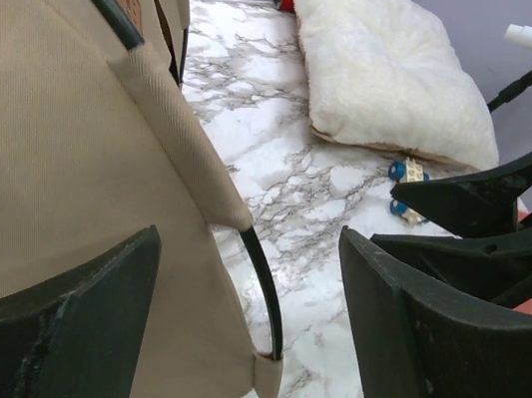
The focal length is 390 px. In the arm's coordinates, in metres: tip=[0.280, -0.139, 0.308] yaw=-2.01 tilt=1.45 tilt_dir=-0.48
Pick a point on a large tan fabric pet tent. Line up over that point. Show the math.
Large tan fabric pet tent: at (78, 147)
Spot straight below the gripper: (249, 238)
Offset right in the picture ≈ -0.065 m
Offset up in the picture ≈ 0.016 m
Picture right, in the arm's axes = (cos(yaw), sin(yaw)) = (cos(-2.01), sin(-2.01)) = (-0.425, -0.905)
Picture up, in the arm's axes = (-sin(yaw), cos(yaw)) = (0.905, -0.425)
Move = offset right × picture right + offset up × picture up = -0.065 × (-0.425, -0.905) + 0.016 × (0.905, -0.425) = (0.042, 0.052) m
New position = tip + move = (0.280, -0.139) + (0.042, 0.052) = (0.322, -0.087) m
Distance to move = √(0.042² + 0.052²) = 0.067 m
Lined up before the move (within 0.02 m)? 0.067 ≥ 0.02, so no
